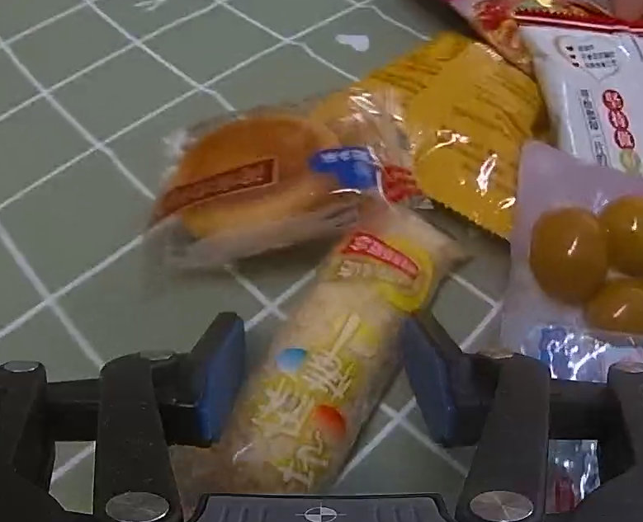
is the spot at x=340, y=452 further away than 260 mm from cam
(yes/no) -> no
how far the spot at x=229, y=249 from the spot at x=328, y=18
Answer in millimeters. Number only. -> 154
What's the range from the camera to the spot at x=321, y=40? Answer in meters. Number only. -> 0.269
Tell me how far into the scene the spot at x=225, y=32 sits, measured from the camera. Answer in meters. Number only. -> 0.269
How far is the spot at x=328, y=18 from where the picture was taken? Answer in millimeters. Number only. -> 281
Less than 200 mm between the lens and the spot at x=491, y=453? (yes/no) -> yes
